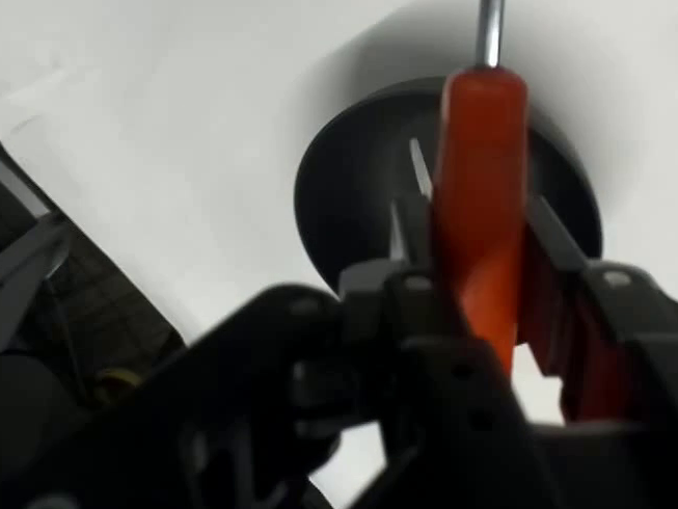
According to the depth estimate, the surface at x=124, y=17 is 52 centimeters from the camera.
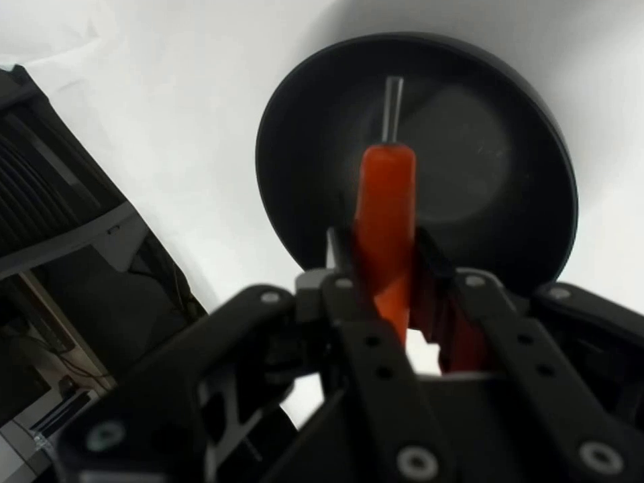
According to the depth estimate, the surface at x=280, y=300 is 12 centimeters from the camera.
